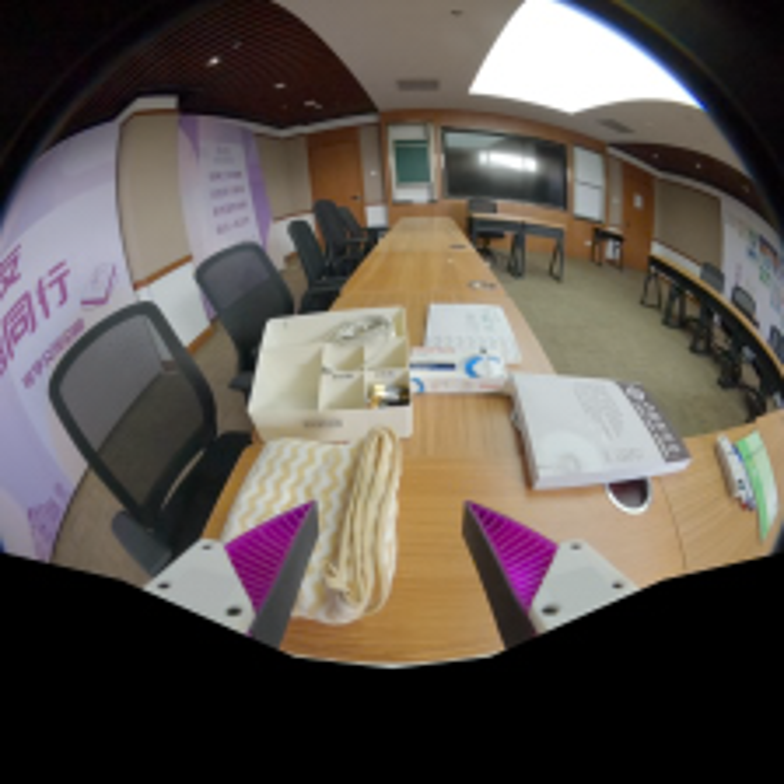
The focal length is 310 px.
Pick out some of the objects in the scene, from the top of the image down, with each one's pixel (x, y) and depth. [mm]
- wooden door: [334, 159], 4040 mm
- large black television: [498, 166], 3856 mm
- black office chair: [481, 204], 3817 mm
- black office chair: [344, 250], 2181 mm
- black office chair: [246, 288], 1084 mm
- black office chair: [323, 288], 1354 mm
- white paper: [463, 327], 628 mm
- white cable: [379, 327], 436 mm
- white storage box: [306, 386], 454 mm
- white thick book: [579, 432], 346 mm
- yellow striped cloth: [348, 575], 177 mm

